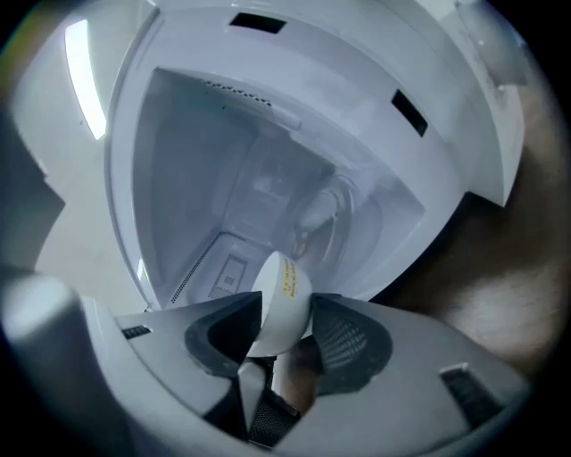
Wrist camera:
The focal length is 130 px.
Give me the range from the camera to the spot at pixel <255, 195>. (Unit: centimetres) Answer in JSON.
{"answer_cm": 33.1}

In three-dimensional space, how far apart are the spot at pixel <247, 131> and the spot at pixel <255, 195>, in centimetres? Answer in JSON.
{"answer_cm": 15.8}

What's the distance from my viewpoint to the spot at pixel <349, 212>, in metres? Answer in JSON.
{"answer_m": 0.137}

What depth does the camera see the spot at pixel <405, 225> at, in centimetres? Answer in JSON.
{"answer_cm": 7.2}

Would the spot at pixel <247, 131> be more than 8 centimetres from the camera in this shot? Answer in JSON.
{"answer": true}

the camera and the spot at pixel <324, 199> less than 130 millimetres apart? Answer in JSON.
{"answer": false}

